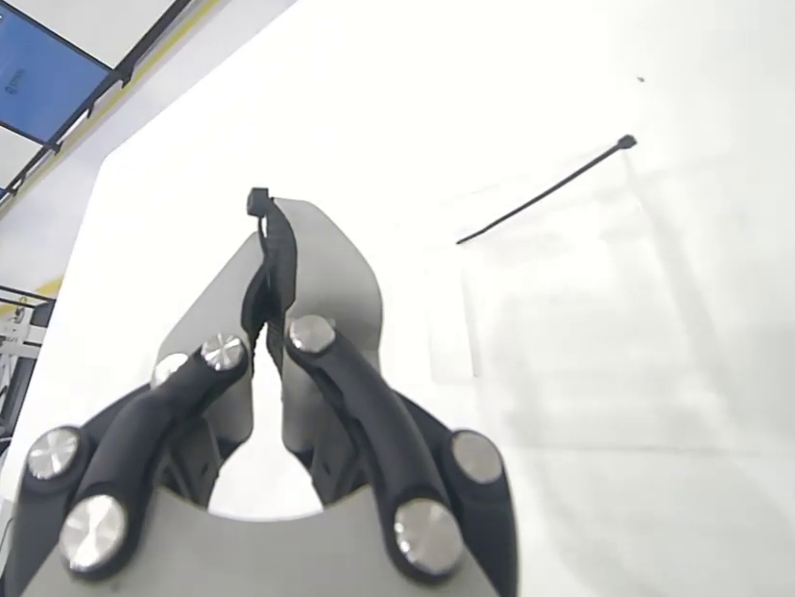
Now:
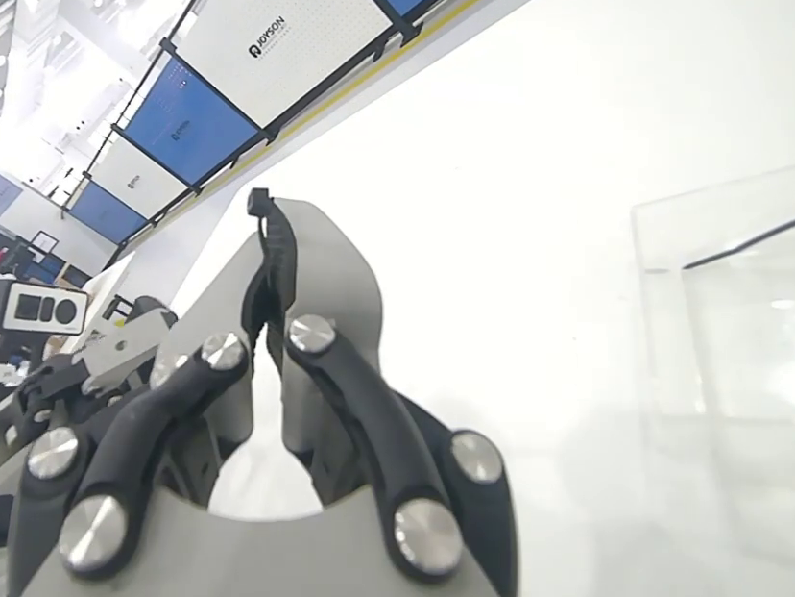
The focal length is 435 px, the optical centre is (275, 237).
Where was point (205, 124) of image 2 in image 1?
[44, 70]
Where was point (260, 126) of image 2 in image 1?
[110, 66]
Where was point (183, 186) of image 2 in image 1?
[37, 144]
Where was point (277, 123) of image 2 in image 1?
[128, 61]
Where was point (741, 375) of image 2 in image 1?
[496, 327]
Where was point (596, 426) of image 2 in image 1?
[417, 376]
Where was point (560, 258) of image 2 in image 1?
[386, 237]
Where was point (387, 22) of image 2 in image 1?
out of view
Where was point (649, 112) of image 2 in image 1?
[437, 101]
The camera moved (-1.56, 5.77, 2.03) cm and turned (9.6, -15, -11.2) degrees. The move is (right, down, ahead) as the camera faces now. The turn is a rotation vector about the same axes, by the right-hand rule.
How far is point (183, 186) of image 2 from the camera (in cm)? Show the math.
Match in image 1: (37, 144)
Lens distortion: small
Corrected for the turn = (37, 144) rotated by (-9.6, 15, 11.2) degrees = (185, 195)
Parallax in y = 195 - 186 = 9 px, too small to triangulate
Depth by eye ≈ 437.8 cm
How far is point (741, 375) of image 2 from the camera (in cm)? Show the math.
Match in image 1: (496, 327)
Lens distortion: small
Corrected for the turn = (496, 327) rotated by (-9.6, 15, 11.2) degrees = (650, 500)
Parallax in y = 500 - 375 = 125 px
Pixels from centre = 500 - 237 = 263 px
Depth = (focal length × move down - pixels from centre × move ahead) / parallax = (435 × 5.77 - 263 × 2.03) / 125 = (2509.95 - 533.89) / 125 = 1976.06 / 125 = 15.8 cm
